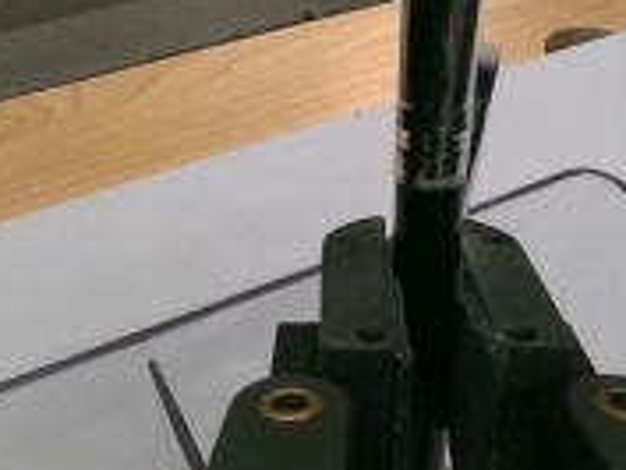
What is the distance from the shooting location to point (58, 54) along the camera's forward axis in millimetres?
1380

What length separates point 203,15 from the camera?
4.842 ft

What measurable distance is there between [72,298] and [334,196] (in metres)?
0.095

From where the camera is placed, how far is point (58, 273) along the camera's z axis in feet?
0.805

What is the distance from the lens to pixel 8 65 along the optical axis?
1.355 meters

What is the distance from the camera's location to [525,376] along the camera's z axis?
2.95 inches

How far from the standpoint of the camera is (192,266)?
249mm

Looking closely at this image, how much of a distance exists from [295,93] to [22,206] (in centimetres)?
12.7

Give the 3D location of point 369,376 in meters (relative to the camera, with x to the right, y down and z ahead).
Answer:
(0.006, 0.014, 0.077)

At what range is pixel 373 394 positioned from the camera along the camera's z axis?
0.077 meters

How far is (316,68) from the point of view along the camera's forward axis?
1.180 ft

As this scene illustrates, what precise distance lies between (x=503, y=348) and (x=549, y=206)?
0.210 ft

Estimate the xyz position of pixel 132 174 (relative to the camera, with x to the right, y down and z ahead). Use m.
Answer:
(-0.072, -0.024, 0.308)

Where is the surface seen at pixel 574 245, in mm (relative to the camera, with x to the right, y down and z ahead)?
(47, 2, 136)

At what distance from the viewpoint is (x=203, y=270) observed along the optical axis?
24.8cm

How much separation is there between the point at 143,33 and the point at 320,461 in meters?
1.452

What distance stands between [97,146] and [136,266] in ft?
0.296
